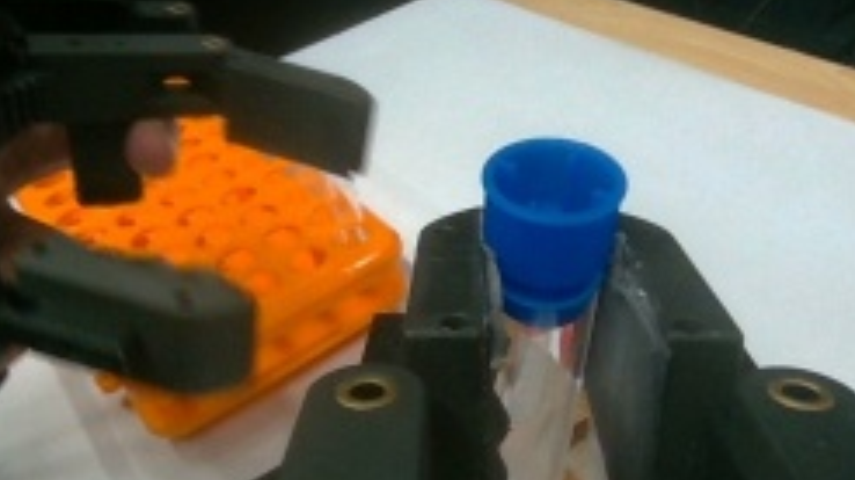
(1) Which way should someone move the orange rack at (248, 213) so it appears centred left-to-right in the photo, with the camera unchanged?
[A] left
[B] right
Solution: B
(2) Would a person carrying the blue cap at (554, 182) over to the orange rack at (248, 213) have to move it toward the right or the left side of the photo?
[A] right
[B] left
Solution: B
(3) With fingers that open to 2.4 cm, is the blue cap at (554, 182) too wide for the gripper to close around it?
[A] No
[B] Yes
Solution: A
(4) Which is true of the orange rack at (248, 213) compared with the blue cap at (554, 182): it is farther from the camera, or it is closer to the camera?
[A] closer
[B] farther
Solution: B
